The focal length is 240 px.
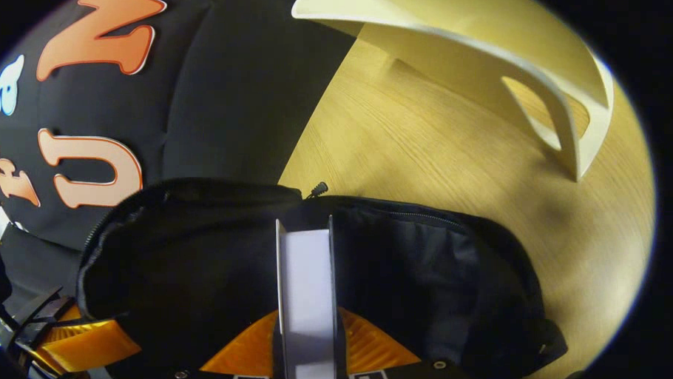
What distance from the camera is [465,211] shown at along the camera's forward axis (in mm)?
202

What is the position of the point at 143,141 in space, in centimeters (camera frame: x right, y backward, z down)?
(-40.2, -37.4, -13.4)

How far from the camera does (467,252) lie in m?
0.17

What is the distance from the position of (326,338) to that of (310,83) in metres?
0.52

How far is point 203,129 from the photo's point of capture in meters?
0.44

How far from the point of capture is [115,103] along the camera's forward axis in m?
0.28

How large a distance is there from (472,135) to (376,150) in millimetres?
151

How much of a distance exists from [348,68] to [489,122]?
349mm

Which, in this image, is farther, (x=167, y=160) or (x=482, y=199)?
(x=167, y=160)

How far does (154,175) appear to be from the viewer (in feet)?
1.48

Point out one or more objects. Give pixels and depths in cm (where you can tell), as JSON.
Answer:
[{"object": "white book", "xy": [306, 295], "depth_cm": 12.1}, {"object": "black schoolbag", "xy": [416, 273]}]

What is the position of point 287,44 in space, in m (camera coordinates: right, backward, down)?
(-0.081, -0.383, -0.331)

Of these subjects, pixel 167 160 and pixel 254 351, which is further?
pixel 167 160

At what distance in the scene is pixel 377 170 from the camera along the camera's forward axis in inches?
12.91

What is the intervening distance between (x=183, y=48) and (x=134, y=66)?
3.98 inches

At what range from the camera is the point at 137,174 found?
0.42 m

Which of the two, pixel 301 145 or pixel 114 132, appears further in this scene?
pixel 301 145

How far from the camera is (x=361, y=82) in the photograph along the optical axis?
1.292ft
